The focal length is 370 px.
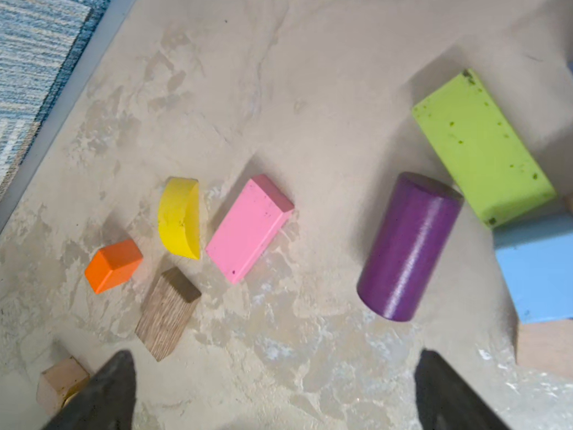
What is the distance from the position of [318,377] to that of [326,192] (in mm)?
108

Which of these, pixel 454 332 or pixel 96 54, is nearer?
pixel 454 332

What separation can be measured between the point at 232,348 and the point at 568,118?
0.23 m

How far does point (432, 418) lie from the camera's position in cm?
9.3

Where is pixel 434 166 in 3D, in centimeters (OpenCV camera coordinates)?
(7.3, -2.3, 18.4)

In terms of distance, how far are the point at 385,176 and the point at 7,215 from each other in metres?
0.41

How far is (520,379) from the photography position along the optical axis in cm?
18.8

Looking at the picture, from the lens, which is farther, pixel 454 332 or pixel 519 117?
pixel 454 332

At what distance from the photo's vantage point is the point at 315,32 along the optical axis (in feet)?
0.65

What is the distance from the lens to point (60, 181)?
33.1 cm

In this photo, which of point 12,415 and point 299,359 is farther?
point 12,415

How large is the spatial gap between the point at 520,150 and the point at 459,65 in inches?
1.81

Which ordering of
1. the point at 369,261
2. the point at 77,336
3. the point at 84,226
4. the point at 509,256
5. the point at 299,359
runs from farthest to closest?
the point at 77,336
the point at 84,226
the point at 299,359
the point at 369,261
the point at 509,256

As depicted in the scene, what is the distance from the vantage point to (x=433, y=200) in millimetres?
159

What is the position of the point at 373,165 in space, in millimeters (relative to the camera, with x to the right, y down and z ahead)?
(46, -26, 198)

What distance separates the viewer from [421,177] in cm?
17.5

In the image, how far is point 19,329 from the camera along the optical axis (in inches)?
16.22

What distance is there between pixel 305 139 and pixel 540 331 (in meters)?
0.14

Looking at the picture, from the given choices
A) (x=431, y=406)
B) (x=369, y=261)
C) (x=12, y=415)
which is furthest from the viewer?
(x=12, y=415)

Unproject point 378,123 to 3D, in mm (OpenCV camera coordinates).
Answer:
(48, -45, 192)

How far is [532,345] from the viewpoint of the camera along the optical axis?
16.8 centimetres

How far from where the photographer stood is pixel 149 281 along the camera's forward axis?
29.8 centimetres

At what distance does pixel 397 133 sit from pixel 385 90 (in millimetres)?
21
